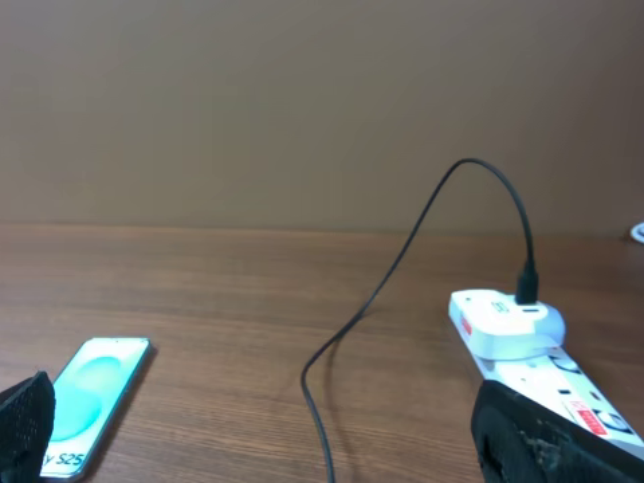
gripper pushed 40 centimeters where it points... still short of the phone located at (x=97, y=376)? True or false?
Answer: False
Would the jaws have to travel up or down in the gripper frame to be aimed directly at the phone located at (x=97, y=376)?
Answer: Down
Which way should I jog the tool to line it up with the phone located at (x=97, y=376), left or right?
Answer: Left
